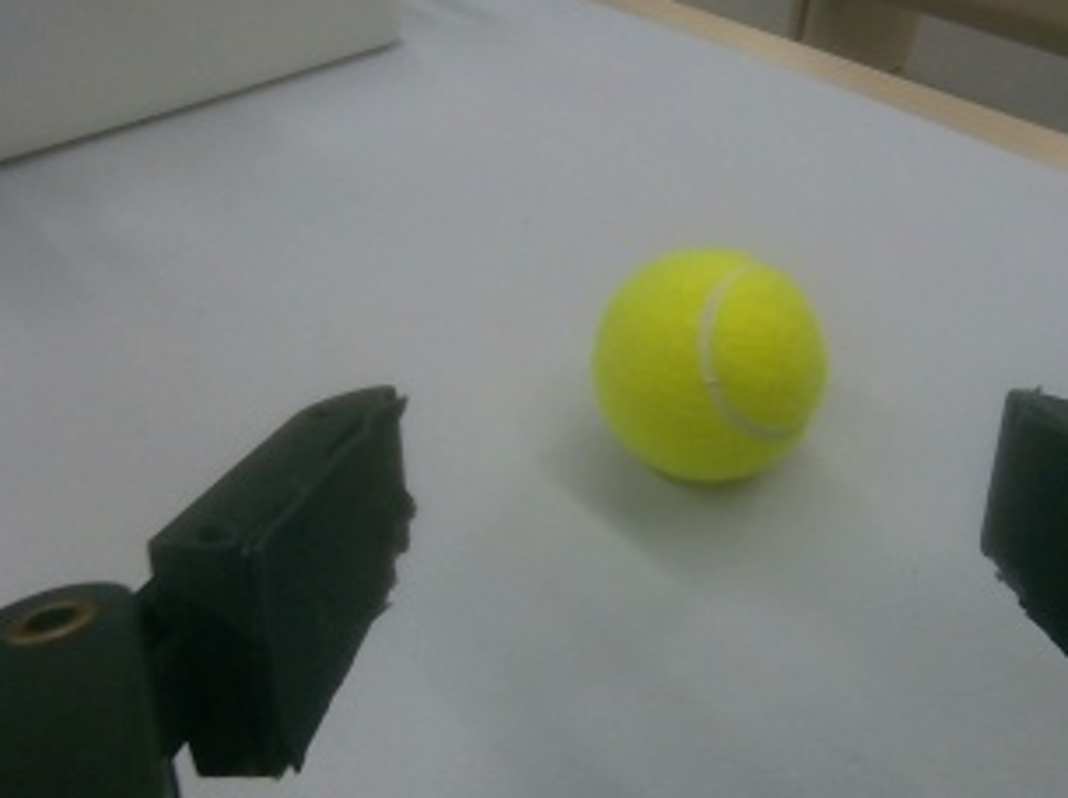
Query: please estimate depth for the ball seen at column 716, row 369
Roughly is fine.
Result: Around 195 millimeters.
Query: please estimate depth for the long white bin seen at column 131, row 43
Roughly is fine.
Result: Around 355 millimeters.
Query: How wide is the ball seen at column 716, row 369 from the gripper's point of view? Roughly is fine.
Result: Around 64 millimeters.
